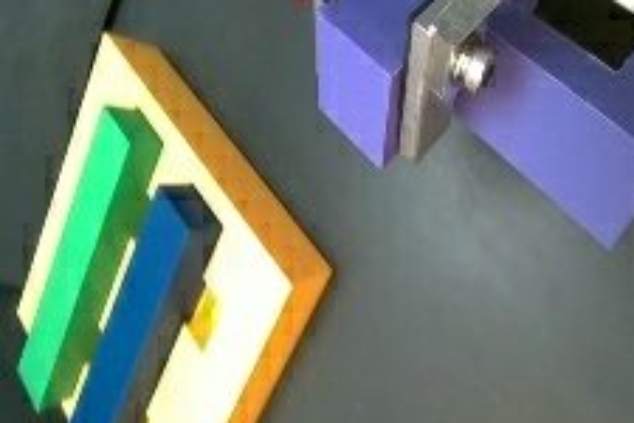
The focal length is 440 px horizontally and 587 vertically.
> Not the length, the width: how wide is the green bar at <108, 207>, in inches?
1.7in.
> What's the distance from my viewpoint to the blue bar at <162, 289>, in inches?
11.2in.
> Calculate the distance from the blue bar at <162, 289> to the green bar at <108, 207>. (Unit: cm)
6.9cm.
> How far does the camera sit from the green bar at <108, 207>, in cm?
31.3cm.
